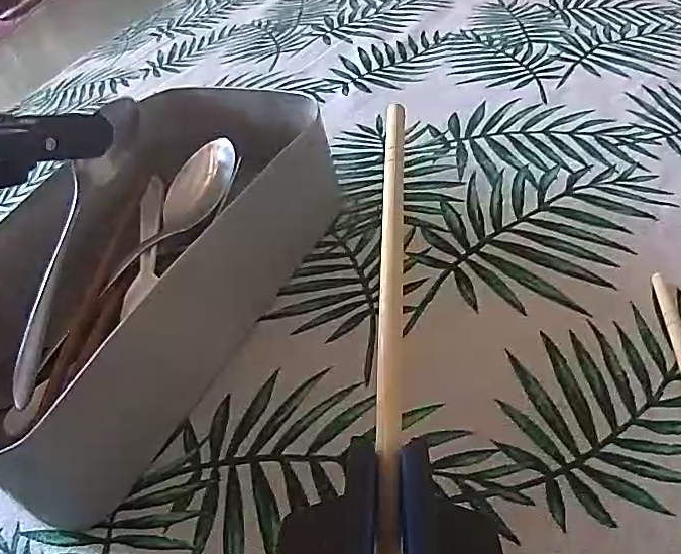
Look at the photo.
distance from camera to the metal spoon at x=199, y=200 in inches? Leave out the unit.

11.2

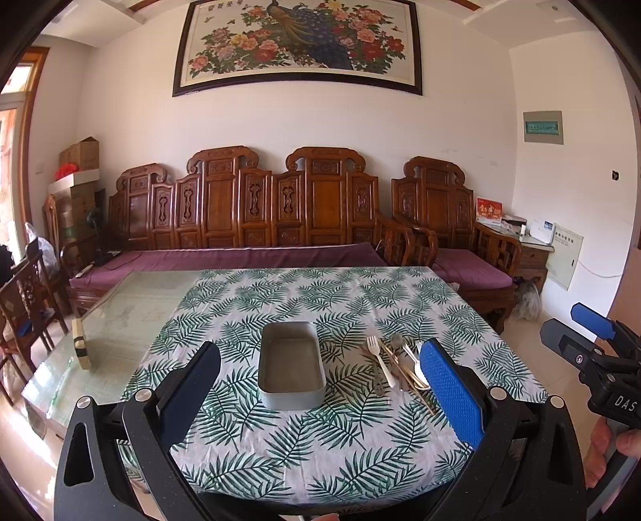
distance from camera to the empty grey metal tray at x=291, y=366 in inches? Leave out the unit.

19.8

